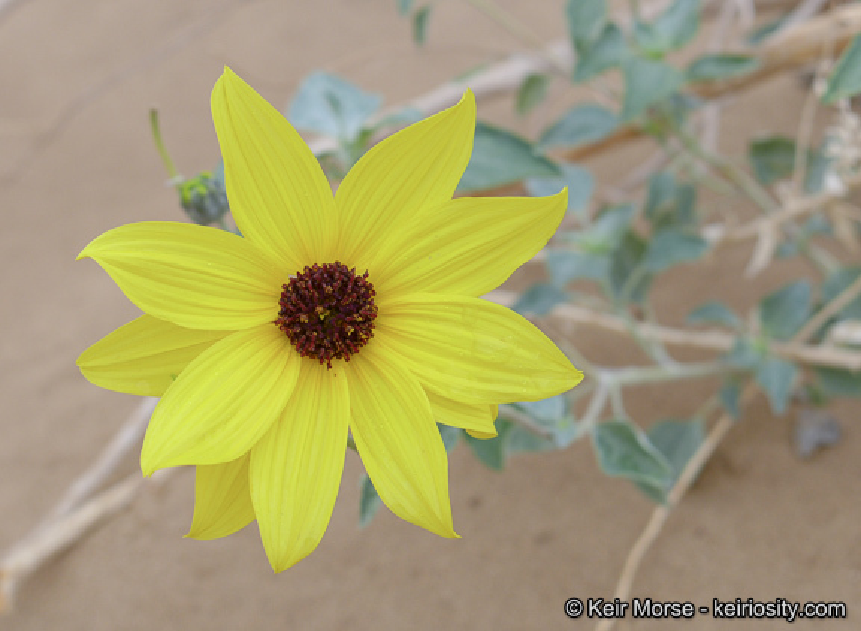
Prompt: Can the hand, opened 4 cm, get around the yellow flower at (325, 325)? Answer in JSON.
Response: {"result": false}

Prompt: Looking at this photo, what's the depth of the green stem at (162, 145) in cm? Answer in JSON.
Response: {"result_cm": 19.8}

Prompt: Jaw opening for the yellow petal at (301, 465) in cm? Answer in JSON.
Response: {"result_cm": 1.4}

